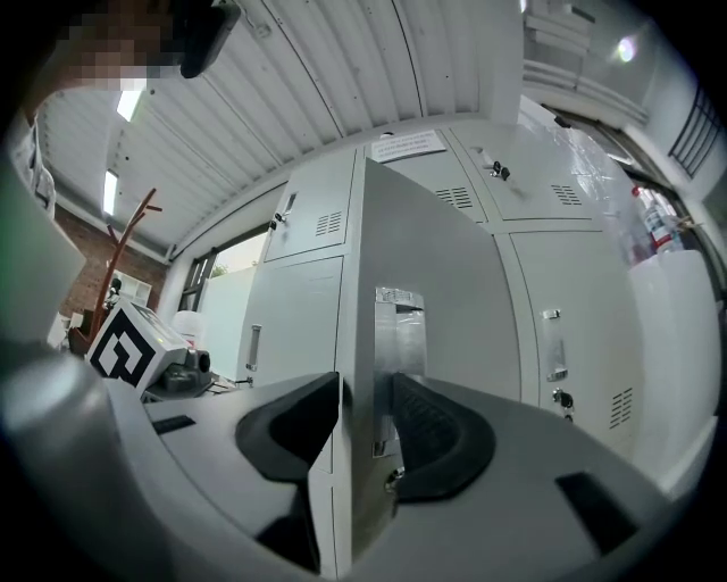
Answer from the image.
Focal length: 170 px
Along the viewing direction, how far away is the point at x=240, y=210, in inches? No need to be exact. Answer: 70
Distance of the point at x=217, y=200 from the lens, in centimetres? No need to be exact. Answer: 180
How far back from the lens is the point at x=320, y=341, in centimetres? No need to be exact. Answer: 30
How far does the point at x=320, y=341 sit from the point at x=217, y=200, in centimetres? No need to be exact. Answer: 283
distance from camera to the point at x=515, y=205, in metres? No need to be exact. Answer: 0.26
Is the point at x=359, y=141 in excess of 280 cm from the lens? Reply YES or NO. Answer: NO
